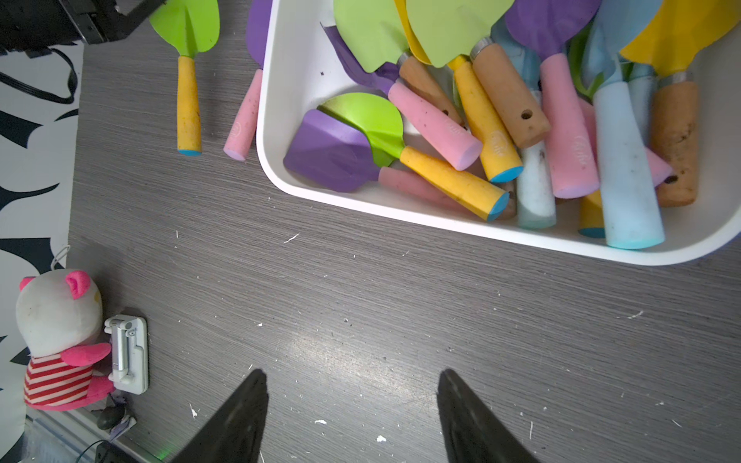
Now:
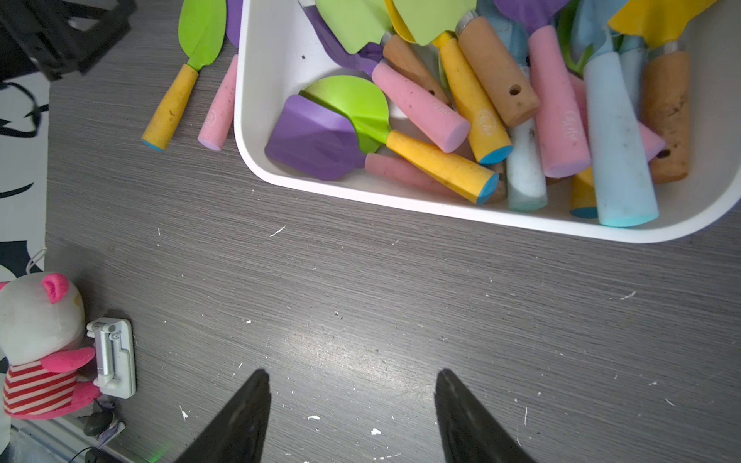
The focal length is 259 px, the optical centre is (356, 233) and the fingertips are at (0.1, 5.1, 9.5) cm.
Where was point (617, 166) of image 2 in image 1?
[624, 190]
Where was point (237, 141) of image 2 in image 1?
[258, 151]
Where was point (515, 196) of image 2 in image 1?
[525, 215]
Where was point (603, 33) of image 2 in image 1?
[612, 63]
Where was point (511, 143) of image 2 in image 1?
[522, 164]
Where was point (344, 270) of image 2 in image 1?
[355, 278]
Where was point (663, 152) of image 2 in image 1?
[671, 178]
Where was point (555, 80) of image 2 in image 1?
[565, 106]
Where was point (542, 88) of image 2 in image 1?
[552, 113]
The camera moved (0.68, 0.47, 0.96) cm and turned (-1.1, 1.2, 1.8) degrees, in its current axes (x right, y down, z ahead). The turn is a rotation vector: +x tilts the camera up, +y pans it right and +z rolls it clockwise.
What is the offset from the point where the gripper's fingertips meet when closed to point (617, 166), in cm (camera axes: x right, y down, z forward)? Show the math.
In image 1: (624, 190)
Lens distortion: small, but non-square pixels can throw off triangulation
Depth ≈ 15.7 cm
Right of the camera ≈ 15.8 cm
Down from the camera ≈ -3.8 cm
Offset = (right, down, depth) - fingertips = (15.8, -3.8, 15.7) - (0.1, 5.1, 9.5) = (15.7, -8.9, 6.2) cm
Would closing now pinch that exact spot? no
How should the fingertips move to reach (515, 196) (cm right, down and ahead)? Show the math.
In image 1: (525, 215)
Lens distortion: small
Without the rotation = (525, 215) rotated by (1.1, -1.2, -1.8) degrees = (517, 205)
Parallax in y = 205 - 196 = 9 px, too small to triangulate
Depth ≈ 19.6 cm
Right of the camera ≈ 12.1 cm
Down from the camera ≈ -2.6 cm
Offset = (right, down, depth) - fingertips = (12.1, -2.6, 19.6) - (0.1, 5.1, 9.5) = (12.0, -7.7, 10.1) cm
Would closing now pinch that exact spot? no
